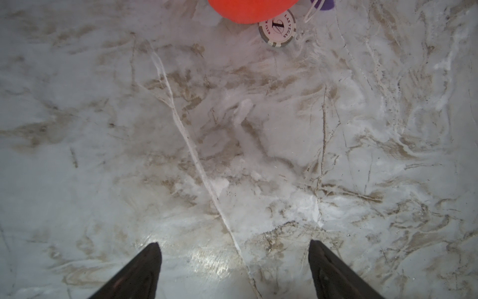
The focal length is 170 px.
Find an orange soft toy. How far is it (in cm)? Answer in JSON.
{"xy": [244, 11], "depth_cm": 13.9}
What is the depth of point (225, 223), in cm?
17.1
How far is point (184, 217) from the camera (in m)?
0.165
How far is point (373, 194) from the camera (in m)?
0.193
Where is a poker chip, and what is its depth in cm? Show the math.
Location: (277, 29)
Edge pixels: (262, 38), (295, 23)
Size in pixels = sqrt((295 - 262)**2 + (38 - 23)**2) = 36 px
Actual size ~ 3.9 cm
Depth = focal length * actual size / size in pixels = 170 * 3.9 / 36 = 18.4 cm
